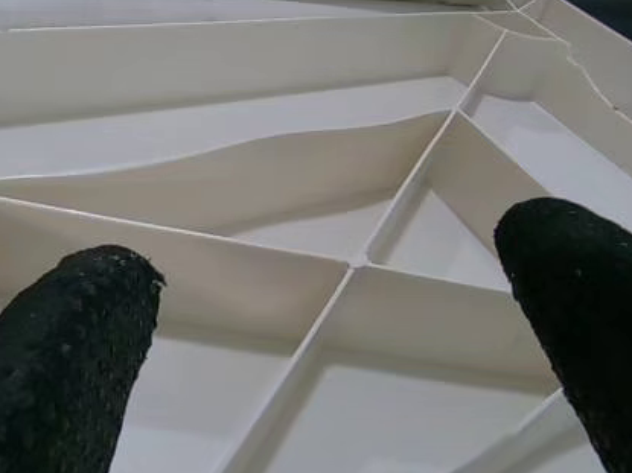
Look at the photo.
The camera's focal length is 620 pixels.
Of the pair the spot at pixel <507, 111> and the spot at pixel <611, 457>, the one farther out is the spot at pixel <507, 111>.
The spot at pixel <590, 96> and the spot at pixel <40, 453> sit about 32.8 centimeters from each other.
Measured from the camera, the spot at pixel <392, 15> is 29.4 centimeters away.
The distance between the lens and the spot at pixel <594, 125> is 32.5 centimeters.
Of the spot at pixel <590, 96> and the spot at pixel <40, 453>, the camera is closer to the spot at pixel <40, 453>.
